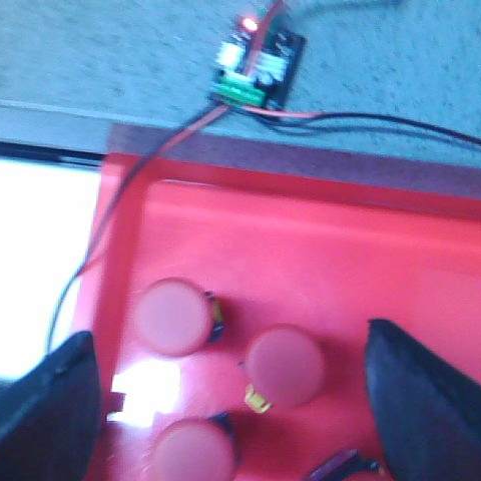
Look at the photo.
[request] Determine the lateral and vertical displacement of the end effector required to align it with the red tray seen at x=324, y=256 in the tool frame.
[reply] right 58 mm / down 56 mm
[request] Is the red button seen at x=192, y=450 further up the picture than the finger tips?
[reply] no
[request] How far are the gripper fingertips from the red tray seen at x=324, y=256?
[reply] 208 mm
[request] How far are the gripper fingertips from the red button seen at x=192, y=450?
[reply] 118 mm
